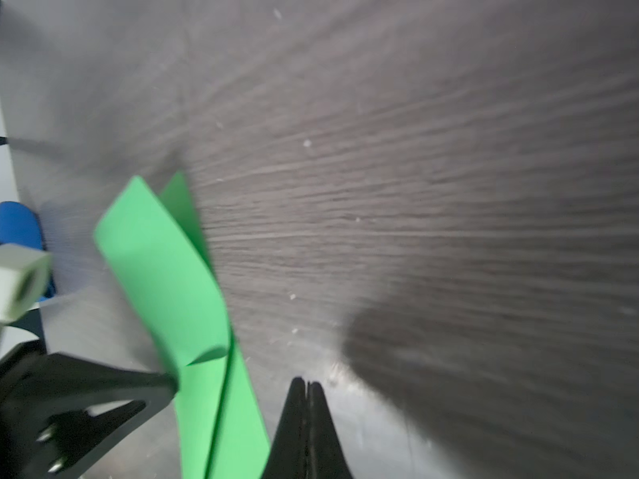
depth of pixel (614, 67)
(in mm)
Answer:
approximately 55 mm
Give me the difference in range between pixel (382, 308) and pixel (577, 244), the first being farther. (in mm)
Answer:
approximately 29 mm
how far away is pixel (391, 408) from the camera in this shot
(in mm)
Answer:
approximately 93 mm
